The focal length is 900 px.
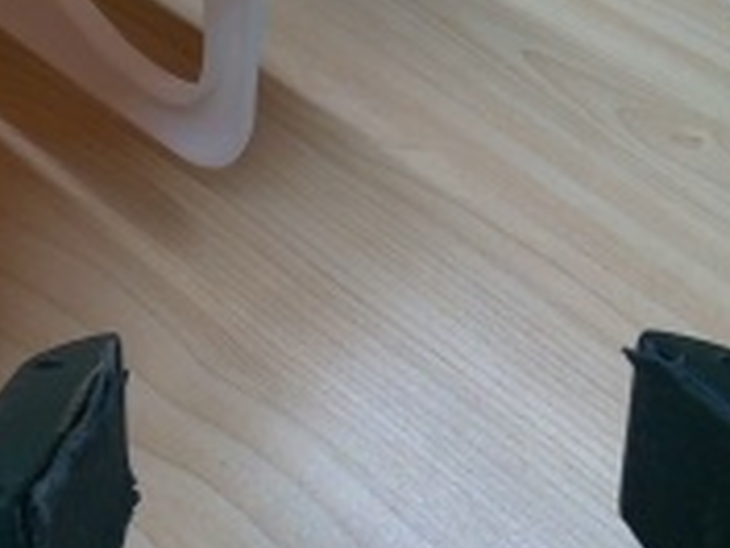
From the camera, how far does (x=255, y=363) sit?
0.757ft

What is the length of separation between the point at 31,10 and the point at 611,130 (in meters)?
0.187

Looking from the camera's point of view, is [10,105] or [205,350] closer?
[205,350]

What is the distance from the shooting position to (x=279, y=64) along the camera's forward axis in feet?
1.000

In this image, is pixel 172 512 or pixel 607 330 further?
pixel 607 330

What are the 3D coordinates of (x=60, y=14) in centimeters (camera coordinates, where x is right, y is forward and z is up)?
(-8.9, 26.2, 7.5)

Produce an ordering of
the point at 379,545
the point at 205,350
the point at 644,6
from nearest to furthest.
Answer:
the point at 379,545, the point at 205,350, the point at 644,6

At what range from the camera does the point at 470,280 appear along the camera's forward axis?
253mm

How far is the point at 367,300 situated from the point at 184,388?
0.055m

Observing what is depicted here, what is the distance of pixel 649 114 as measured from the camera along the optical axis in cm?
29.9

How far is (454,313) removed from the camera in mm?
245

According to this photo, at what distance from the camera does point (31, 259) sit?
247mm

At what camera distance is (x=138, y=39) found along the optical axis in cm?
30.9

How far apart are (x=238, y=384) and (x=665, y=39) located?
0.198 metres

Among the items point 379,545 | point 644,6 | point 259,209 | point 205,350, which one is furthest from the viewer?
point 644,6

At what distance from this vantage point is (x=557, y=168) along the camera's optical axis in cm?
28.1

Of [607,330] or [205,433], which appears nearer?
[205,433]

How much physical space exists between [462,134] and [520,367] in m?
0.086

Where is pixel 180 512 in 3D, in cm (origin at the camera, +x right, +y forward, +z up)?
(-4.3, 20.4, -5.5)

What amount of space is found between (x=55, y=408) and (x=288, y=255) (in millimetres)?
172

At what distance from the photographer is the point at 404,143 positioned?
0.285m

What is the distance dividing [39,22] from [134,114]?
0.047 m

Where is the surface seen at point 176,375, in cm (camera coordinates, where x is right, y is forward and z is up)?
(-4.8, 22.7, -2.6)
